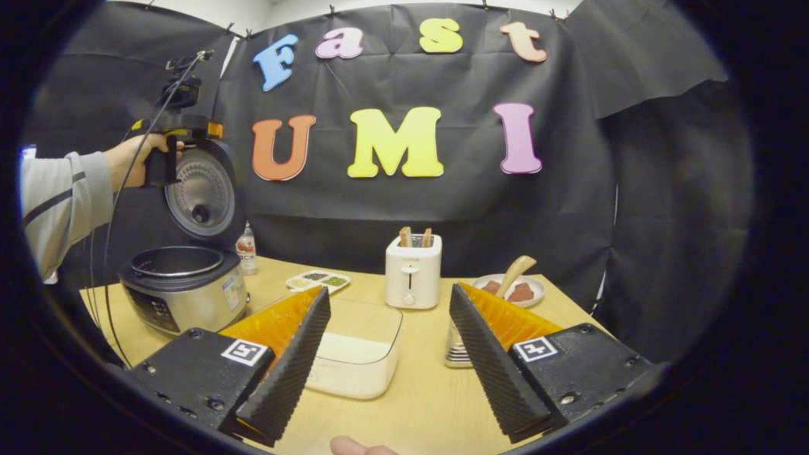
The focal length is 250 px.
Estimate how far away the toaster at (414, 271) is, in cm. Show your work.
True size ≈ 11.8 cm
Edge pixels: (385, 271), (440, 271)
Size in the image = 440 - 385 = 55 px
Depth = focal length × true size / size in the image = 250 × 11.8 / 55 = 53.6 cm
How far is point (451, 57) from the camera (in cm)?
83.8
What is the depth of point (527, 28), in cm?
74.3
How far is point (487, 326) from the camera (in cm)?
9.1
